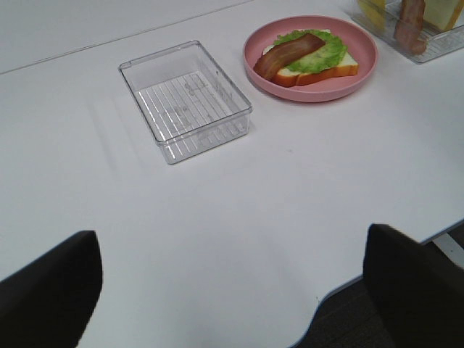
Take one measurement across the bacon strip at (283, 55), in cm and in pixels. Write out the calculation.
Physical size: about 11.6 cm
Edges: (257, 73), (314, 35)
Apparent size = sqrt((314 - 257)^2 + (73 - 35)^2) = 69 px
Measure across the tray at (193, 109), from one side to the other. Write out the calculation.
Physical size: about 13.7 cm
Edges: (145, 118), (227, 76)
Apparent size = sqrt((227 - 145)^2 + (118 - 76)^2) = 92 px
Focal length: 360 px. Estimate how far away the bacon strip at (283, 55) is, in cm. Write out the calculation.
Depth = focal length * physical size / apparent size = 360 * 11.6 / 69 = 60.5 cm
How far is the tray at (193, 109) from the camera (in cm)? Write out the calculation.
Depth = focal length * physical size / apparent size = 360 * 13.7 / 92 = 53.6 cm
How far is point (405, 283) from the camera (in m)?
0.10
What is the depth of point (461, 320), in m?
0.07
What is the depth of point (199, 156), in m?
0.48
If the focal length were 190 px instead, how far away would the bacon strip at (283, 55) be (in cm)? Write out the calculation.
Depth = focal length * physical size / apparent size = 190 * 11.6 / 69 = 31.9 cm
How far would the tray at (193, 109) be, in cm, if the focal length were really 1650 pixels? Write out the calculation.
Depth = focal length * physical size / apparent size = 1650 * 13.7 / 92 = 245.7 cm
